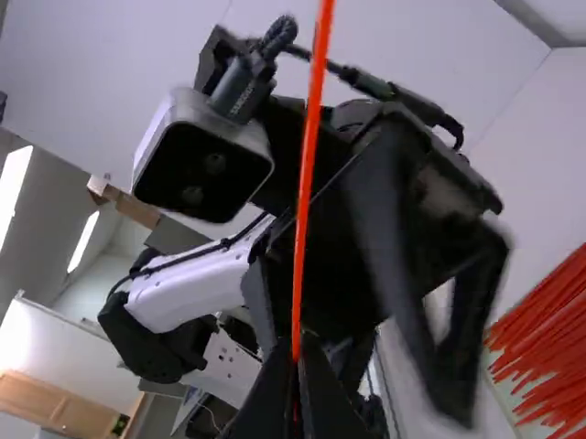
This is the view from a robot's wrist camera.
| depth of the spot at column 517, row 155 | 0.67 m. |
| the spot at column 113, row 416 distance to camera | 3.57 m. |
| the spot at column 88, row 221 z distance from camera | 4.08 m. |
